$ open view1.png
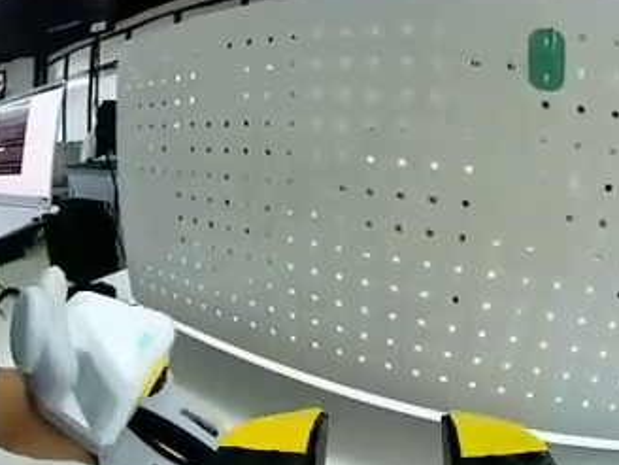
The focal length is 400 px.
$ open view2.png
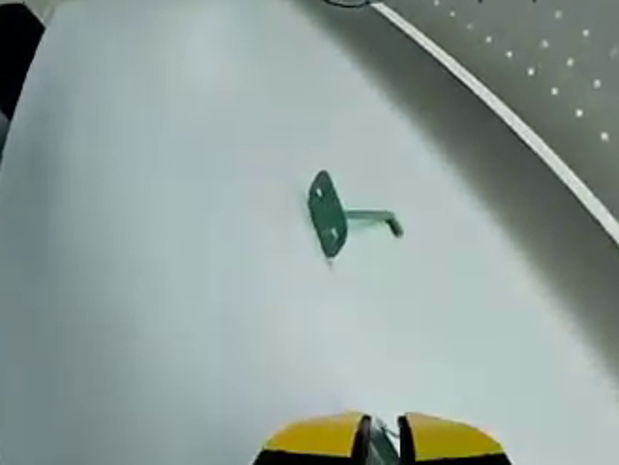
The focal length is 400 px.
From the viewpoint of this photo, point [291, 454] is 3 inches away.
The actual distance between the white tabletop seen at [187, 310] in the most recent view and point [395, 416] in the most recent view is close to 4 inches.
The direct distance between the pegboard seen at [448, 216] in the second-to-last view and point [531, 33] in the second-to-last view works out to 6 inches.
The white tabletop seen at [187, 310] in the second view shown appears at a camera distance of 6 inches.
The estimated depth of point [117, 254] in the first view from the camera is 100 inches.
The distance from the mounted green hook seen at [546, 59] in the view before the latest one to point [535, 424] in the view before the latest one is 12 inches.
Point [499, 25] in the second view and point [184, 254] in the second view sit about 11 inches from each other.
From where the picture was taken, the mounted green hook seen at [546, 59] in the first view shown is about 8 inches away.
